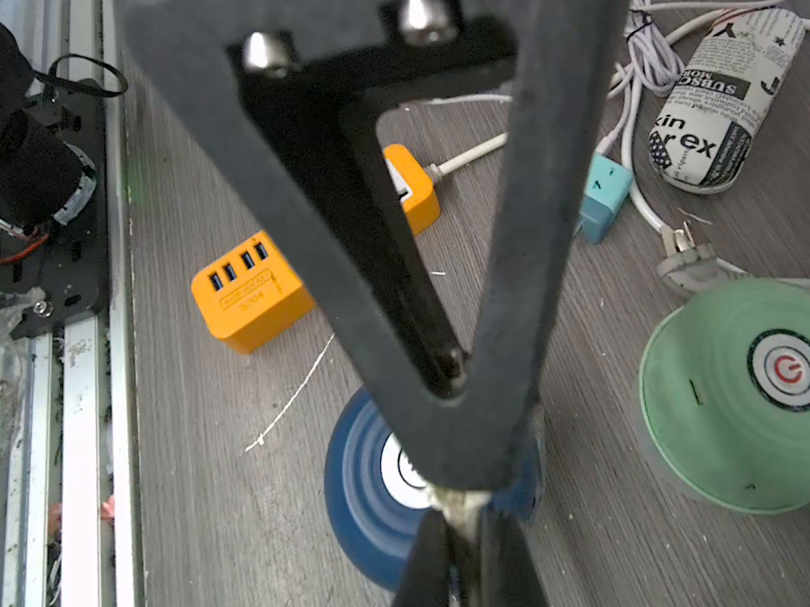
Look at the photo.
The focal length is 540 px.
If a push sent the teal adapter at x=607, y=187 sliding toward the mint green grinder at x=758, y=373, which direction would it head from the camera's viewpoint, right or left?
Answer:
Right.
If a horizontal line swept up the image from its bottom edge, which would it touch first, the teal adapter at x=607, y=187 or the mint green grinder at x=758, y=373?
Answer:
The mint green grinder.
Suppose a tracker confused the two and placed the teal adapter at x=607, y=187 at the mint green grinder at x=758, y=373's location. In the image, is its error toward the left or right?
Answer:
Right.
